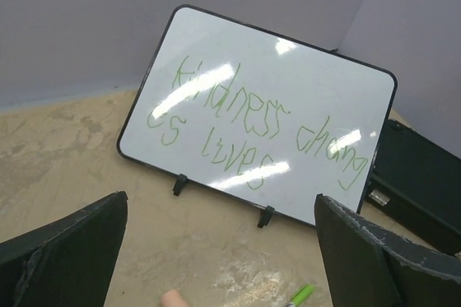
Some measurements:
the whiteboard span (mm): 409
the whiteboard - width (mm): 287
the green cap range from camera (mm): 473
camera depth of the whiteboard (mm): 541
